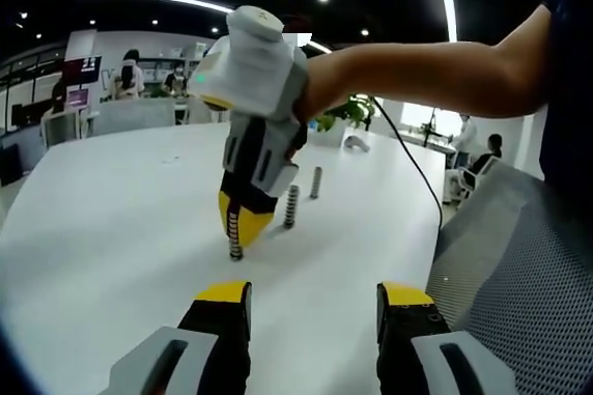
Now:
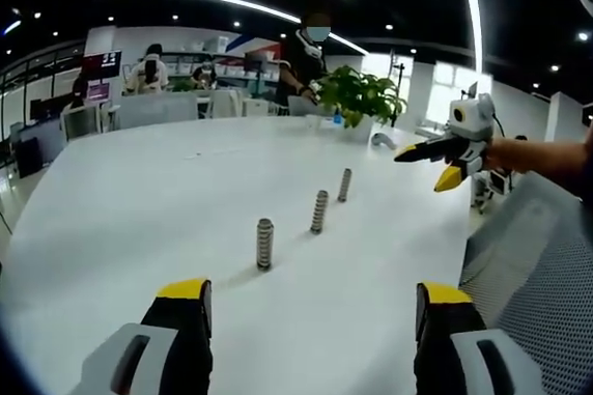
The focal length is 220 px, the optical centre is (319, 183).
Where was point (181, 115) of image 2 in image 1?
[159, 121]
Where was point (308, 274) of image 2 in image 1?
[283, 262]
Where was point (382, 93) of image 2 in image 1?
[354, 97]
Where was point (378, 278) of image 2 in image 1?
[350, 265]
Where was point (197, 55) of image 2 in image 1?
[174, 61]
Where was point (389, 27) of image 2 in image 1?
[364, 33]
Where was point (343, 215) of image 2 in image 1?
[316, 210]
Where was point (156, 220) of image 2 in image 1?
[138, 218]
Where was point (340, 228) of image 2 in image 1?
[313, 222]
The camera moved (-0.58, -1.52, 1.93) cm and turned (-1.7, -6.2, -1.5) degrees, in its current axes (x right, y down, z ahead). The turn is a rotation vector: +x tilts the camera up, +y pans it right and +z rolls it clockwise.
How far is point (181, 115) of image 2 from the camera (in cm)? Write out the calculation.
Match in image 1: (159, 121)
Lens distortion: too large to triangulate
Depth by eye ≈ 102.1 cm
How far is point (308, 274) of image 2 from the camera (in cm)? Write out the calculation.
Match in image 1: (283, 262)
Lens distortion: too large to triangulate
Depth by eye ≈ 21.5 cm
